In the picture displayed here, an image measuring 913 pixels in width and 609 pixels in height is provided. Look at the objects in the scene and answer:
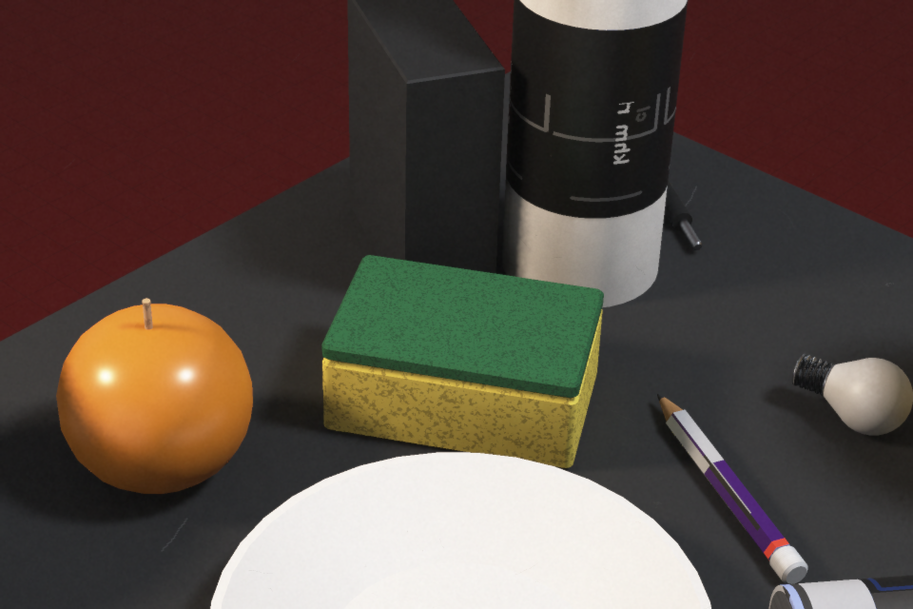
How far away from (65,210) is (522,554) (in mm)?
1561

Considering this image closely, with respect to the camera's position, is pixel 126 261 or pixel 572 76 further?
pixel 126 261

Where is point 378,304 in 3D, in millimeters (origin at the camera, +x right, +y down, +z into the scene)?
(-26, 0, 605)

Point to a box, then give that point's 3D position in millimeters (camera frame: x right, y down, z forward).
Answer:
(424, 132), at (-11, -60, 625)

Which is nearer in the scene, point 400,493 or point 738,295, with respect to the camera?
point 400,493

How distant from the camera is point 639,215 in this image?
0.651 meters

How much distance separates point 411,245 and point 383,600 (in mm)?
157

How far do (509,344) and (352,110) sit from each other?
0.145 meters

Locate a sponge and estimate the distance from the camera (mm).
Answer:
[462,360], 582 mm

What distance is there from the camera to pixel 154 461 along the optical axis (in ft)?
1.807

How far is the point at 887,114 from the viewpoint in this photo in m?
2.253

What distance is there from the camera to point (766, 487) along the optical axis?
0.591m

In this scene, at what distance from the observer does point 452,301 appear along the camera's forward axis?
608 millimetres

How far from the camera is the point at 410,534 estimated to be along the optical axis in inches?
21.87

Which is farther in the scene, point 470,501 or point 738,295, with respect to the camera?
point 738,295

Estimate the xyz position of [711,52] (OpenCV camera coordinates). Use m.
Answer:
(0.336, -0.331, 2.374)

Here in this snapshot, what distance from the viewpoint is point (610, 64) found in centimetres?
60.8

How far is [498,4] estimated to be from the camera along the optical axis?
2473 millimetres

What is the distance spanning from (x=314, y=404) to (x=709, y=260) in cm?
17.4
